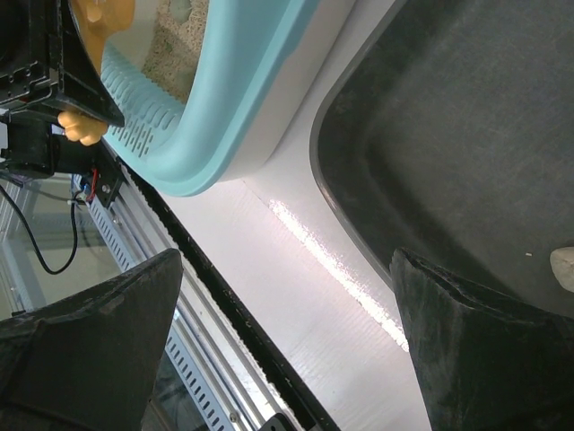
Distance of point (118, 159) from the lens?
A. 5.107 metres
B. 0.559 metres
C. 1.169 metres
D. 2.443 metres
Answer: B
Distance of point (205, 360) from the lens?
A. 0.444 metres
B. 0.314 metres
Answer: A
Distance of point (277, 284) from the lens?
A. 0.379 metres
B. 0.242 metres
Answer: A
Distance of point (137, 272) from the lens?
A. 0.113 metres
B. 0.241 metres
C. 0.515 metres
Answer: A
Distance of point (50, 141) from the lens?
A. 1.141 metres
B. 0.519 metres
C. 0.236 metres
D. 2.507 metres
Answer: B
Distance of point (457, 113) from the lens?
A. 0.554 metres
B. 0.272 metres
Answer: B
